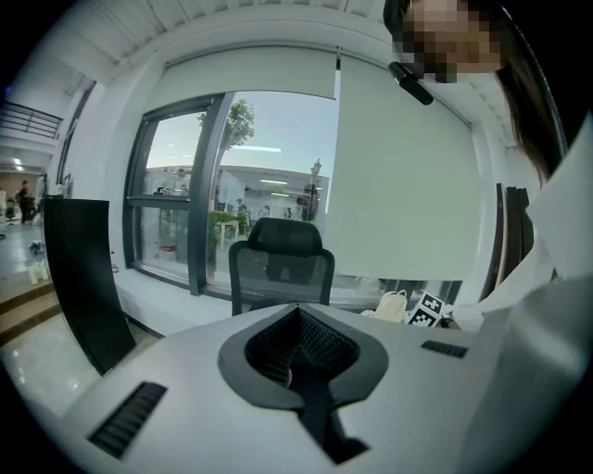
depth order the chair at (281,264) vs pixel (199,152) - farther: pixel (199,152)
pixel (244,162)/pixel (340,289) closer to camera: pixel (244,162)
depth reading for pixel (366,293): 44.9 in
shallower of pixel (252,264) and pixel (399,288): pixel (252,264)
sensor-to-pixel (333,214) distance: 31.6 in
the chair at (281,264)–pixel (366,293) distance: 37.0 in
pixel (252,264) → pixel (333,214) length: 20.6 in
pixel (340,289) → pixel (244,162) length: 48.5 in
